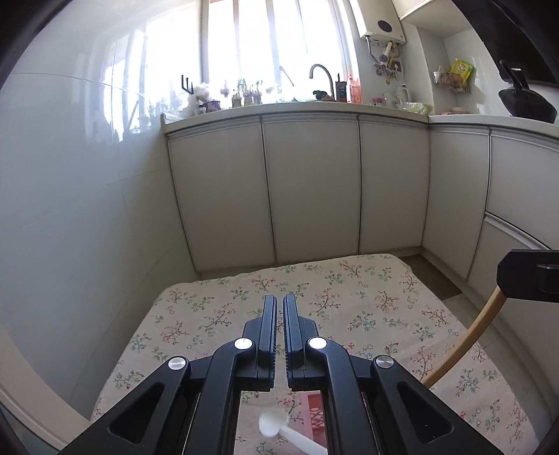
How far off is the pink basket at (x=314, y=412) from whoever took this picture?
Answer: 5.3 inches
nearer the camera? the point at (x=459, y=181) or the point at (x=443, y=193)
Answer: the point at (x=459, y=181)
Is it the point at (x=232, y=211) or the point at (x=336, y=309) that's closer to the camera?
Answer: the point at (x=336, y=309)
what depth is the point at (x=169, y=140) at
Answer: 29.1 inches
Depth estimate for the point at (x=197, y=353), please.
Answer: 11.9 inches
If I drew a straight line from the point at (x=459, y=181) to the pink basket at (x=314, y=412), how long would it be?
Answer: 39.4 inches
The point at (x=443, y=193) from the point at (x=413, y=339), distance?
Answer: 33.5 inches
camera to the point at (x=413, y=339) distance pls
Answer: 11.0 inches
